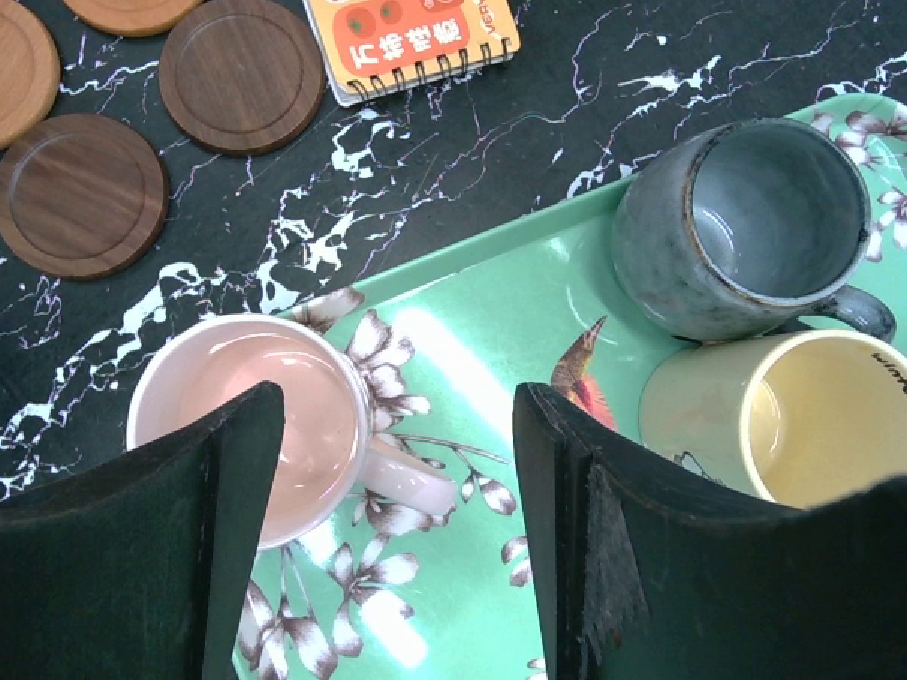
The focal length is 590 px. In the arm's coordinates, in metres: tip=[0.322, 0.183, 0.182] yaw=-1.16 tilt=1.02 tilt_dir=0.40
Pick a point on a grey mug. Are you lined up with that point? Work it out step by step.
Grey mug: at (738, 237)
Going straight down, the gripper lands at: (397, 401)
Error right in the picture ~ 0.180 m
Error up in the picture ~ 0.085 m
Picture right, in the arm's axes = (cos(yaw), sin(yaw)) = (cos(-1.16), sin(-1.16)) = (0.399, -0.917)
Picture up, in the arm's axes = (-sin(yaw), cos(yaw)) = (0.917, 0.399)
Move = error right * picture right + error up * picture up = 0.180 * (0.399, -0.917) + 0.085 * (0.917, 0.399) = (0.150, -0.131) m
Goal = tip + move = (0.322, 0.183) + (0.150, -0.131) = (0.472, 0.052) m
Distance to move = sqrt(0.150**2 + (-0.131)**2) = 0.199 m
Lined up (within 0.02 m)? 0.199 >= 0.02, so no
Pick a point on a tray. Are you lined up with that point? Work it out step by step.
Tray: at (433, 593)
Going straight down, the gripper lands at: (397, 401)
Error right in the picture ~ 0.019 m
Error up in the picture ~ -0.098 m
Picture right, in the arm's axes = (cos(yaw), sin(yaw)) = (cos(-1.16), sin(-1.16)) = (0.399, -0.917)
Picture up, in the arm's axes = (-sin(yaw), cos(yaw)) = (0.917, 0.399)
Move = error right * picture right + error up * picture up = 0.019 * (0.399, -0.917) + (-0.098) * (0.917, 0.399) = (-0.082, -0.057) m
Goal = tip + move = (0.322, 0.183) + (-0.082, -0.057) = (0.240, 0.126) m
Distance to move = sqrt((-0.082)**2 + (-0.057)**2) = 0.100 m
Lined up (within 0.02 m)? 0.100 >= 0.02, so no
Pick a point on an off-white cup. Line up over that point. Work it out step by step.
Off-white cup: at (716, 402)
Going straight down, the gripper lands at: (397, 401)
Error right in the picture ~ 0.131 m
Error up in the picture ~ -0.002 m
Picture right, in the arm's axes = (cos(yaw), sin(yaw)) = (cos(-1.16), sin(-1.16)) = (0.399, -0.917)
Picture up, in the arm's axes = (-sin(yaw), cos(yaw)) = (0.917, 0.399)
Move = error right * picture right + error up * picture up = 0.131 * (0.399, -0.917) + (-0.002) * (0.917, 0.399) = (0.050, -0.121) m
Goal = tip + move = (0.322, 0.183) + (0.050, -0.121) = (0.372, 0.062) m
Distance to move = sqrt(0.050**2 + (-0.121)**2) = 0.131 m
Lined up before moving (within 0.02 m)? 0.131 >= 0.02, so no
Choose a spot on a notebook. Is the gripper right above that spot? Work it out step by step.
Notebook: at (395, 24)
Going straight down, the gripper lands at: (397, 401)
Error right in the picture ~ -0.002 m
Error up in the picture ~ 0.204 m
Picture right, in the arm's axes = (cos(yaw), sin(yaw)) = (cos(-1.16), sin(-1.16)) = (0.399, -0.917)
Picture up, in the arm's axes = (-sin(yaw), cos(yaw)) = (0.917, 0.399)
Move = error right * picture right + error up * picture up = -0.002 * (0.399, -0.917) + 0.204 * (0.917, 0.399) = (0.186, 0.083) m
Goal = tip + move = (0.322, 0.183) + (0.186, 0.083) = (0.508, 0.266) m
Distance to move = sqrt(0.186**2 + 0.083**2) = 0.204 m
Lined up (within 0.02 m)? 0.204 >= 0.02, so no
